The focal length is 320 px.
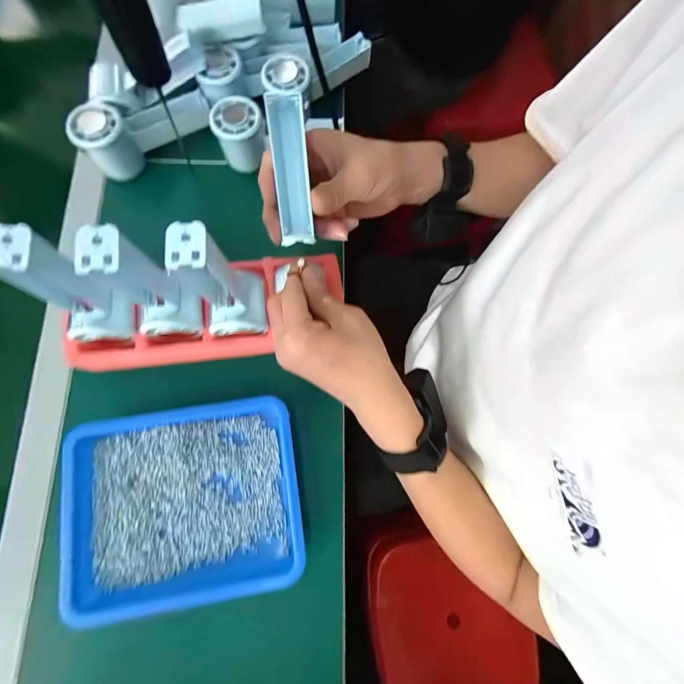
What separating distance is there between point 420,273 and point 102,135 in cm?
46.1

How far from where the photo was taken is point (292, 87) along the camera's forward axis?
375 mm

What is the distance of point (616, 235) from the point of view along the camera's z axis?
172 mm

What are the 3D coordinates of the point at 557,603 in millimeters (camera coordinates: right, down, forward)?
(149, 180, 221)

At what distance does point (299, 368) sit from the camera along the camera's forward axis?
9.81 inches

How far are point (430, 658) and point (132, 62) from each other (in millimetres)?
861

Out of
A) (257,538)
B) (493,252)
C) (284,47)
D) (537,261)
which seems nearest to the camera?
(537,261)

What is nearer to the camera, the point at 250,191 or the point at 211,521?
the point at 211,521

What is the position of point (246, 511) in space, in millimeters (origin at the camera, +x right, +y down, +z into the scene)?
(-97, 172, 327)

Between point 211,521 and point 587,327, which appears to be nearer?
point 587,327

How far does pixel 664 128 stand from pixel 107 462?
0.486 metres

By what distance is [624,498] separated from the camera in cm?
16.0

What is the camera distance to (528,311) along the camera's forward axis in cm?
23.2

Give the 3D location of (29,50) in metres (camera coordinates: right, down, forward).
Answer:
(-0.743, -0.693, 0.763)

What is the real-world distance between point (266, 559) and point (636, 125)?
0.425m

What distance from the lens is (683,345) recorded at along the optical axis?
137mm

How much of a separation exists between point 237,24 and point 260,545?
22.03 inches

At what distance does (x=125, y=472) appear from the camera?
32.2cm

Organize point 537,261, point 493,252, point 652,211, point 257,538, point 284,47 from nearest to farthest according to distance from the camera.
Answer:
point 652,211 → point 537,261 → point 493,252 → point 257,538 → point 284,47

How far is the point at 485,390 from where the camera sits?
27.4 centimetres

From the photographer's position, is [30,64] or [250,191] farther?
[30,64]

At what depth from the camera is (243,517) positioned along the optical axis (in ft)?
1.067

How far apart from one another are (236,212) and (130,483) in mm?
347
